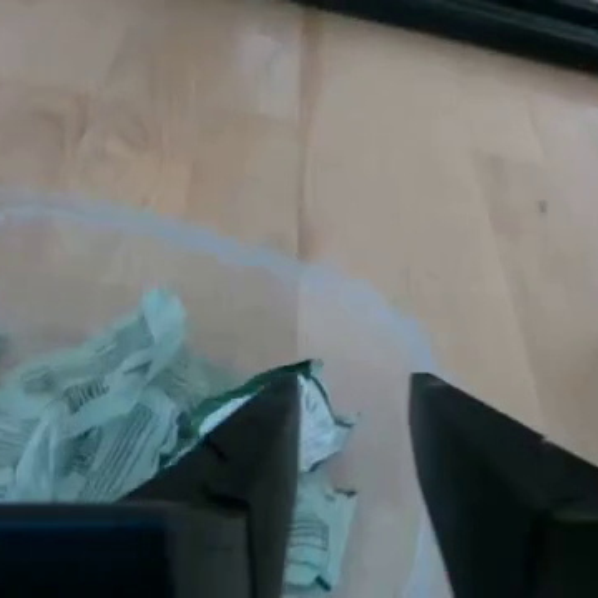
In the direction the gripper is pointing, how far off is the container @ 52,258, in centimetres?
8.7 centimetres or so.
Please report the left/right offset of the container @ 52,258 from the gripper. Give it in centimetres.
9.9 centimetres to the left, more or less.
